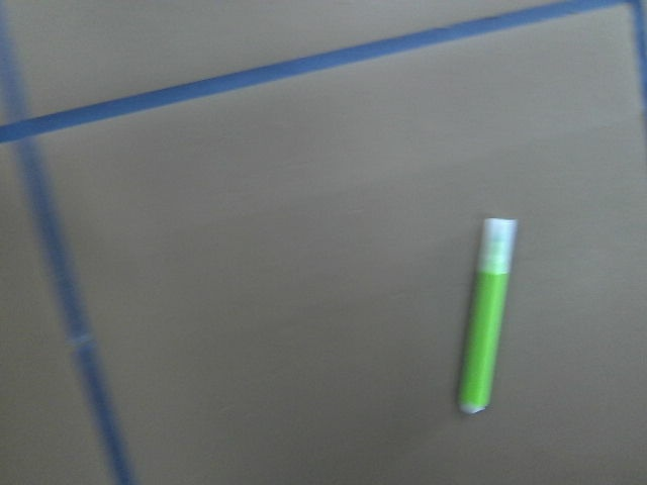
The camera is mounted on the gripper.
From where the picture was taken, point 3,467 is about 30.9 centimeters away.
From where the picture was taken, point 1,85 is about 28.2 centimeters away.
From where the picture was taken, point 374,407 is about 33.1 centimeters away.
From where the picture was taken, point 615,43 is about 31.6 centimeters away.
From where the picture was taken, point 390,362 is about 32.8 centimeters away.
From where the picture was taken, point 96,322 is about 30.5 centimeters away.
